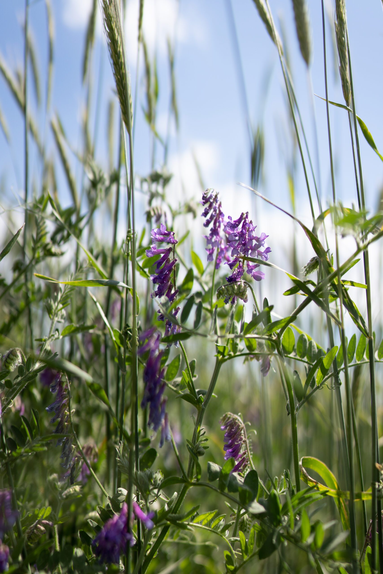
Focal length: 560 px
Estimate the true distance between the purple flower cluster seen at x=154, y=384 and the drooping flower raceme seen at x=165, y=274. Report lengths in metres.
0.090m
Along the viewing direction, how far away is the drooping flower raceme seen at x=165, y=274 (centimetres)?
37.7cm
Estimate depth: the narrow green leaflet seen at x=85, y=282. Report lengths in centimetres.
36.6cm
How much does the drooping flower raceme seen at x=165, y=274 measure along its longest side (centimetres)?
8.5cm
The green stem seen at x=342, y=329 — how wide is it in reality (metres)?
0.003m
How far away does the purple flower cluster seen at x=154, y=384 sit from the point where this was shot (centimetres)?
31.3cm
